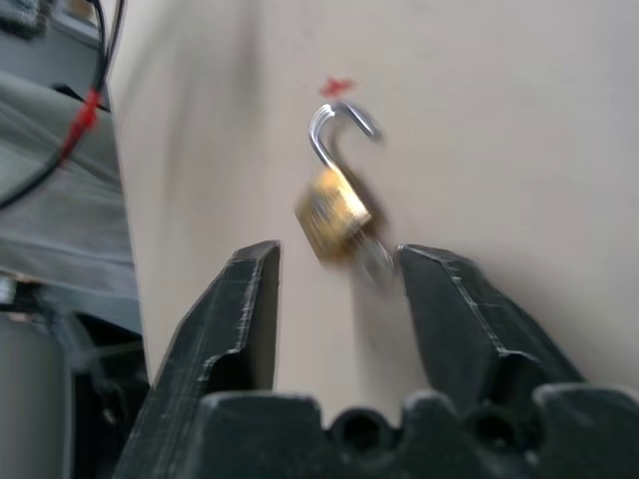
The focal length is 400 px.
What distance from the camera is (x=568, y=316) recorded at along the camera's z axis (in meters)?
0.074

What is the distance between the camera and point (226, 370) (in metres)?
0.062

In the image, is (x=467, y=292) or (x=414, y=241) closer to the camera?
(x=467, y=292)

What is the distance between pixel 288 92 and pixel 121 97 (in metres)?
0.213

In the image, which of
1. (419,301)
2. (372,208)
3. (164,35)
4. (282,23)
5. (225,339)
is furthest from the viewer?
(164,35)

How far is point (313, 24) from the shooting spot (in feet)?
0.501

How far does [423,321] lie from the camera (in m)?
0.089

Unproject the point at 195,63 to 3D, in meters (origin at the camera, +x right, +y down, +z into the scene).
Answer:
(-0.068, -0.099, 0.223)

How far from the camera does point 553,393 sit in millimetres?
58

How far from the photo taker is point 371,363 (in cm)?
10.9

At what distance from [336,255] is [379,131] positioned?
0.039 metres

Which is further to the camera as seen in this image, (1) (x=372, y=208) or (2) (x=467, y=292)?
(1) (x=372, y=208)

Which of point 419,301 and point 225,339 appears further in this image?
point 419,301

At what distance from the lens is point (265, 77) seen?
0.171 metres

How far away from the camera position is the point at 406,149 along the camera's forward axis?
0.110 metres

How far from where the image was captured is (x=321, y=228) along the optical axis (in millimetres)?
120

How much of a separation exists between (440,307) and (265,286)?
3.7 cm

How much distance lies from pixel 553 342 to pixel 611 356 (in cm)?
1.2

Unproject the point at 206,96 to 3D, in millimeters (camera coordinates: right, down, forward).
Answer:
(-57, -74, 207)

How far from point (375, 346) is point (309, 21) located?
0.126m

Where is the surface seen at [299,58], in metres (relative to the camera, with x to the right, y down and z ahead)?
(-0.006, -0.070, 0.155)

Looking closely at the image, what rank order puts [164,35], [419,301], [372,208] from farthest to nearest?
1. [164,35]
2. [372,208]
3. [419,301]
